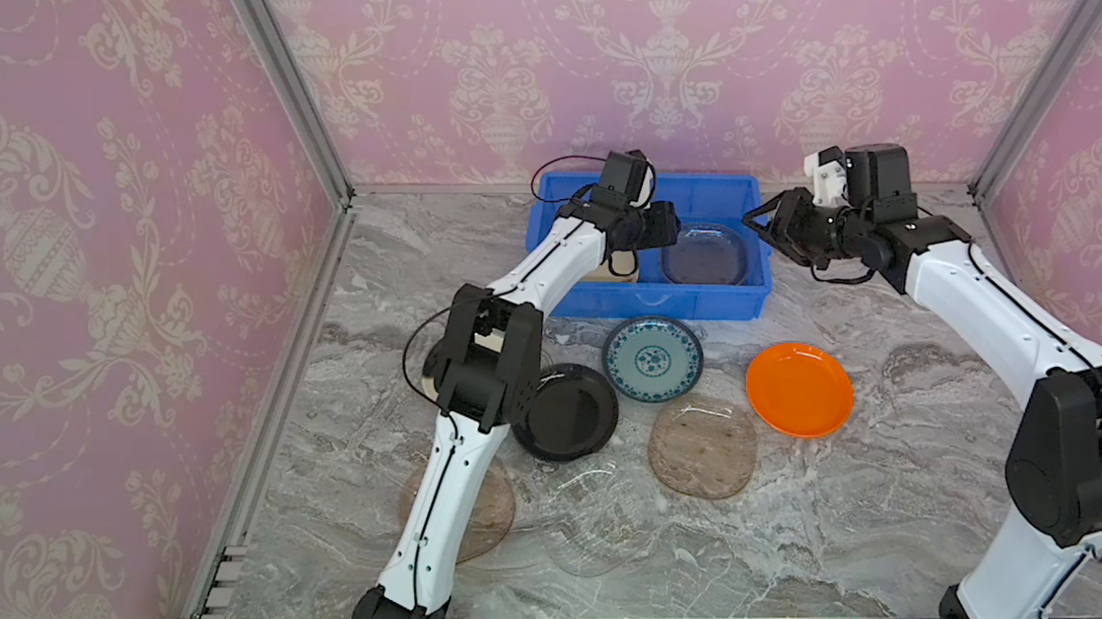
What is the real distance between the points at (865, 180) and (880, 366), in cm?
39.8
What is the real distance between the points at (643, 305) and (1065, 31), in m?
0.755
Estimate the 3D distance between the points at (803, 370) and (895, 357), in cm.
15.2
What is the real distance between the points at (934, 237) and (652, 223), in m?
0.426
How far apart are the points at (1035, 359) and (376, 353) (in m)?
0.867
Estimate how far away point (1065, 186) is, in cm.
105.5
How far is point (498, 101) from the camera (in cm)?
112.6
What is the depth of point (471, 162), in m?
1.232
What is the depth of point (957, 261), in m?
0.613
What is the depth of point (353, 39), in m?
1.038
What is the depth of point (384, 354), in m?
1.023
